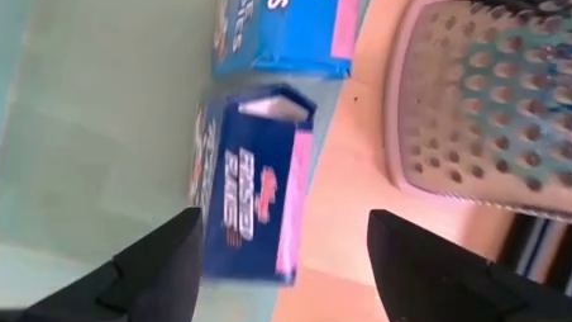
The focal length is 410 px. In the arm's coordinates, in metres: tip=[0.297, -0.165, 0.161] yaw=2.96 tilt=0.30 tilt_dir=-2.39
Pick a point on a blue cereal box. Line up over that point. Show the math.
Blue cereal box: pixel (254, 122)
Going straight down, the gripper lands at: (257, 191)
Gap right in the picture ≈ -0.001 m
Gap up in the picture ≈ 0.026 m
Picture right, in the arm's axes = (cos(yaw), sin(yaw)) = (cos(2.96), sin(2.96)) = (-0.984, 0.181)
Picture up, in the arm's axes = (-sin(yaw), cos(yaw)) = (-0.181, -0.984)
Move = gap right × picture right + gap up × picture up = -0.001 × (-0.984, 0.181) + 0.026 × (-0.181, -0.984) = (-0.004, -0.026) m
Target = tip + move = (0.297, -0.165) + (-0.004, -0.026) = (0.293, -0.191) m
Distance to move = √((-0.004)² + (-0.026)²) = 0.026 m
Lined up before moving (within 0.02 m)? 0.026 ≥ 0.02, so no
